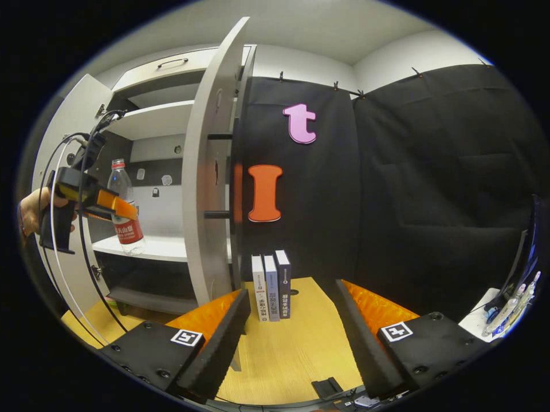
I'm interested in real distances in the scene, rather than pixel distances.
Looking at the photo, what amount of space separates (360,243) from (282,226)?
21.45 inches

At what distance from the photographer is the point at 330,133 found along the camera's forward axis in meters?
1.00

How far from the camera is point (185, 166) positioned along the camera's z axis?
0.16 metres

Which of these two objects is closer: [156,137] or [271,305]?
[271,305]

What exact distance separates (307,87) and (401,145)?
752 mm

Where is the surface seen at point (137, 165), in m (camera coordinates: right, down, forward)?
(-0.612, -0.206, 0.624)

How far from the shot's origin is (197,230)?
0.17 meters

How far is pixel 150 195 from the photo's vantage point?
25.58 inches

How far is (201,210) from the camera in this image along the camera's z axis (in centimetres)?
18.5

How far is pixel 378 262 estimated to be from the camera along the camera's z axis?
36.92 inches

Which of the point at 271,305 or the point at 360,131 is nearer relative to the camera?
the point at 271,305

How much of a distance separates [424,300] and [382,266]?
376 millimetres

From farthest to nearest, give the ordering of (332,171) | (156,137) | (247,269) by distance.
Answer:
1. (332,171)
2. (247,269)
3. (156,137)

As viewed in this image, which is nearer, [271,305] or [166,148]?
[271,305]

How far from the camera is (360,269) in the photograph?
1045 millimetres

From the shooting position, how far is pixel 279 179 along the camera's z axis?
3.092 ft

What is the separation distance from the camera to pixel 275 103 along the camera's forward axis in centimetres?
94.1

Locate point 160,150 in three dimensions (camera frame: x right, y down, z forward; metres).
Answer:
(-0.501, -0.273, 0.646)

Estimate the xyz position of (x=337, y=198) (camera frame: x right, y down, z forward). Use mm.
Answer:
(365, -53, 1017)

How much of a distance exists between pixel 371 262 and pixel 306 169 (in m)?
0.77

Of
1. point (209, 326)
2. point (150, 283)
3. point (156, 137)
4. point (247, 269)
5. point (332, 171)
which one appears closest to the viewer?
point (209, 326)

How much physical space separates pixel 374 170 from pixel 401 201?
0.28 metres

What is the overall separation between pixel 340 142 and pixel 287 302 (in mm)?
1016
